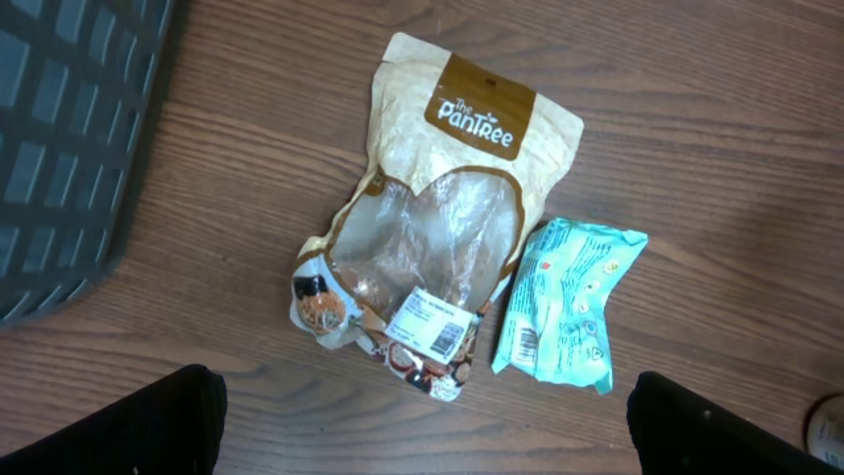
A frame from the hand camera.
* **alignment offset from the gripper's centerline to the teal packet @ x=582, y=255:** 106 mm right, 64 mm down.
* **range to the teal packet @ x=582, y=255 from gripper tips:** 220 mm.
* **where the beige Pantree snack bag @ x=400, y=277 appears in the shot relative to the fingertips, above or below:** Above.
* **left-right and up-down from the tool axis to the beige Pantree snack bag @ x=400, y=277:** 14 mm left, 72 mm down.
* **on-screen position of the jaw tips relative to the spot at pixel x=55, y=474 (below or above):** Above.
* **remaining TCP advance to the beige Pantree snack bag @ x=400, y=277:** 166 mm.
